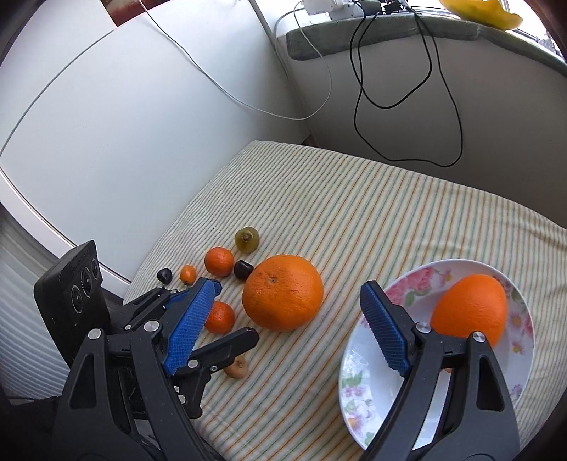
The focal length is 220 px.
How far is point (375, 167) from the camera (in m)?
0.280
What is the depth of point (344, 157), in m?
0.311
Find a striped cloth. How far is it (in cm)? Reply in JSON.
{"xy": [365, 220], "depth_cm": 24.0}
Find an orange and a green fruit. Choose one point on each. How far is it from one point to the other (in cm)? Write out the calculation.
Orange: pixel (282, 295), depth ≈ 16.8 cm
Green fruit: pixel (247, 239), depth ≈ 26.2 cm
Gap across the image ≈ 5.8 cm
Depth gap = 26.2 − 16.8 = 9.4 cm
Distance = √(gap across the image² + depth gap²) = √(5.8² + 9.4²) = 11.0 cm
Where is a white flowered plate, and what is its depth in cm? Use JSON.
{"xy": [369, 386], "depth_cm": 12.5}
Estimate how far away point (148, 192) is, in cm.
35.5
